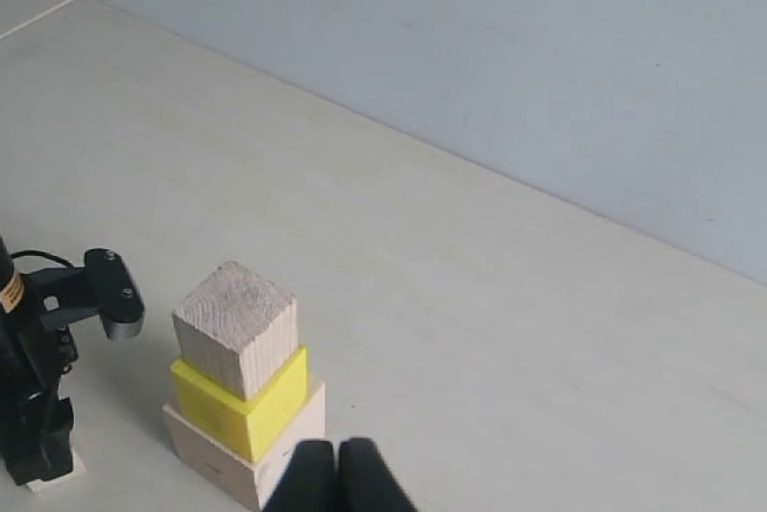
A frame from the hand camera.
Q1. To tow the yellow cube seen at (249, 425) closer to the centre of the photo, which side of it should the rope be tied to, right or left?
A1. right

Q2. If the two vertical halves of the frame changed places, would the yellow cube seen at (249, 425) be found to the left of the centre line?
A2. no

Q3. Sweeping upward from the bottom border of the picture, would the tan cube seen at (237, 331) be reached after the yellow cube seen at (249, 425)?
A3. yes

